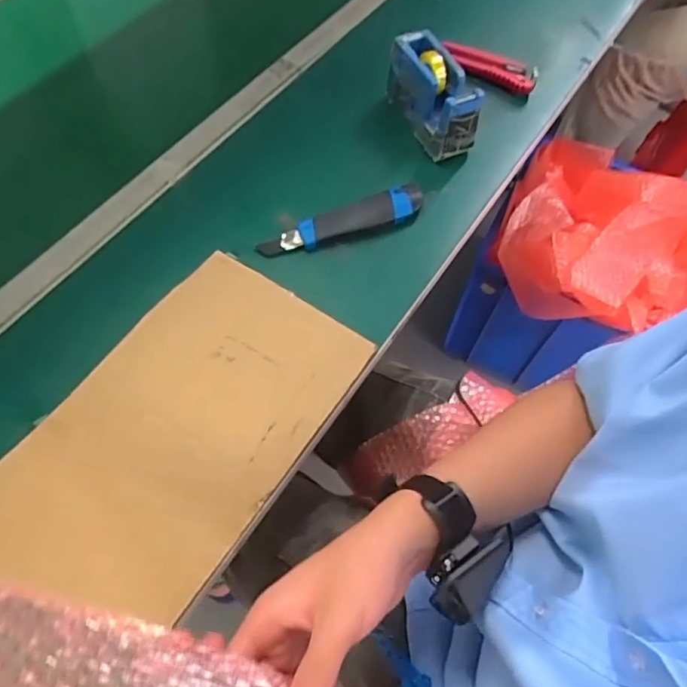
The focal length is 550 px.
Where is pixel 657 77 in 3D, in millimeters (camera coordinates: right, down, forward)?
(647, -549, 1134)

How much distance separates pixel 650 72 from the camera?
1122 mm

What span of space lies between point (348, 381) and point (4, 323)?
331 mm

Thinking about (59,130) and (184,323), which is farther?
(59,130)

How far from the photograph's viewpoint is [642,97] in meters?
1.205

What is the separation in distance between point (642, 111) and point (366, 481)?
1.112m

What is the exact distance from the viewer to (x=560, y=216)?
3.155 ft

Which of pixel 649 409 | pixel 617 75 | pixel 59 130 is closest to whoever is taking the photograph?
pixel 649 409

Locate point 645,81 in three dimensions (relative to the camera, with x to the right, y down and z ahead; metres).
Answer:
(0.642, -0.558, 1.170)

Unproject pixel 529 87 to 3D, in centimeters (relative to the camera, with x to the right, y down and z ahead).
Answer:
(23.2, -32.0, 68.6)

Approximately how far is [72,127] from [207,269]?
1488mm

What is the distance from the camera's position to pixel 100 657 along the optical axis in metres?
0.283

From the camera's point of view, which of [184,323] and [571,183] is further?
[571,183]

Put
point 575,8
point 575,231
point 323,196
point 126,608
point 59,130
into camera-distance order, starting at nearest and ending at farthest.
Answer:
point 126,608 < point 323,196 < point 575,231 < point 575,8 < point 59,130

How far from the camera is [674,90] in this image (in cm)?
117.1

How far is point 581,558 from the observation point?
392 mm

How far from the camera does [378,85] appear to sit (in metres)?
0.788

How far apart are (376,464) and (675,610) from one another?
0.361 meters

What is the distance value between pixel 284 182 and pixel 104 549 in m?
0.540

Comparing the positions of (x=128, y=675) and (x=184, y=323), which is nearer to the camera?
(x=128, y=675)

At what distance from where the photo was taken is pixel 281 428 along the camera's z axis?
47.0 centimetres

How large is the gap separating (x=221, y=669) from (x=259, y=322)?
0.294 m

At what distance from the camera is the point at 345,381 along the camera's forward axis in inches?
19.48
